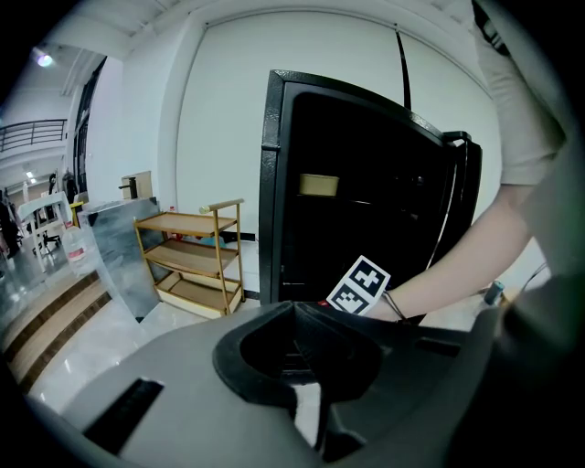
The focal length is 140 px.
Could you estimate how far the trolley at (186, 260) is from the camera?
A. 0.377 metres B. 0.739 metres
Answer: B
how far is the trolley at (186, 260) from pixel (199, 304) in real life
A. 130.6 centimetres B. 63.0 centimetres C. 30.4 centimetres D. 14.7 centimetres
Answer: C
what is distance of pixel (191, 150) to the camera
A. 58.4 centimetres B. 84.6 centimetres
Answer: B
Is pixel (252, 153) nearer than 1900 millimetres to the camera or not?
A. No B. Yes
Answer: B
